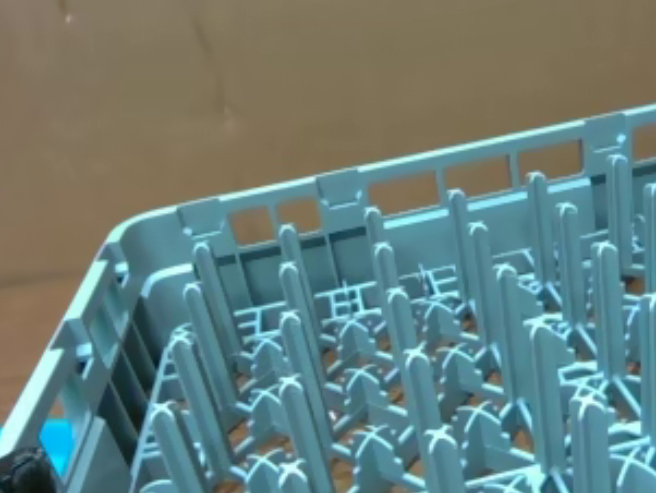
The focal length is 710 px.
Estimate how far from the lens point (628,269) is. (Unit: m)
Maybe 0.457 m.
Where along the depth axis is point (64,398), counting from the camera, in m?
Estimated at 0.334 m.
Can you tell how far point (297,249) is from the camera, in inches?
The depth is 19.0 in.
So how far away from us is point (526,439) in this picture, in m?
0.345 m.
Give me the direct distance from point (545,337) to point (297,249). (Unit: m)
I'd say 0.224 m.
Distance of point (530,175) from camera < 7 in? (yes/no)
No
